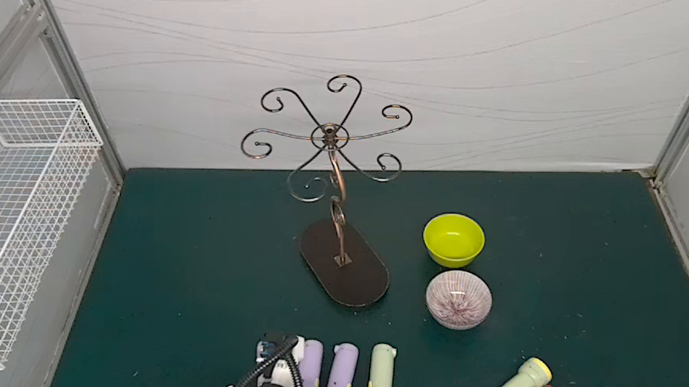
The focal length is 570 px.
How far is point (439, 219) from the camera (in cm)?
109.6
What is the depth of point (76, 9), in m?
0.972
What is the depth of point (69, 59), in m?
1.023
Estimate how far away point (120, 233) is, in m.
1.149
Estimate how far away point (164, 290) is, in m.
1.038
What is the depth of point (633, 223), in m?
1.160
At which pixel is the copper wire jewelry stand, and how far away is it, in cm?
(329, 134), 84.0 cm
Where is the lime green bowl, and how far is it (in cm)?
(453, 240), 110.1 cm
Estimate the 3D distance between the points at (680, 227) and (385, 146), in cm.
74.3
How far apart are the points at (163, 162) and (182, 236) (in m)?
0.196
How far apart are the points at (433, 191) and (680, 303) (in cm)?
52.0
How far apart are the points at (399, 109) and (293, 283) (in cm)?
39.8
